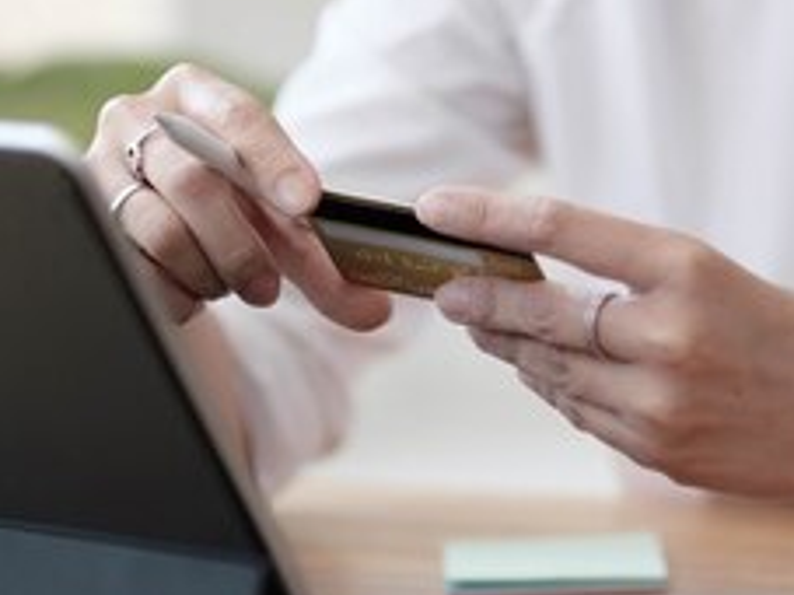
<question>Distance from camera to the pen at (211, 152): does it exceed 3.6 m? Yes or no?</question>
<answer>No.</answer>
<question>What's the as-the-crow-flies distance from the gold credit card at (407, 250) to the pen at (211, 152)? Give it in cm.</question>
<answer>About 7.7 cm, straight-line.</answer>
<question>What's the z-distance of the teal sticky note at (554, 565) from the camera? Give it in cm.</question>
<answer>About 184.0 cm from the camera.</answer>
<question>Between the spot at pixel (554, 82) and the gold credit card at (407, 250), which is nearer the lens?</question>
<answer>The gold credit card at (407, 250), by the look of it.</answer>
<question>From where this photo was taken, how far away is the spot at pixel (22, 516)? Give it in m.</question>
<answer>Close to 1.539 m.</answer>
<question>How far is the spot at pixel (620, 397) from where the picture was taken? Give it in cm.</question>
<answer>Roughly 163.4 cm from the viewpoint.</answer>
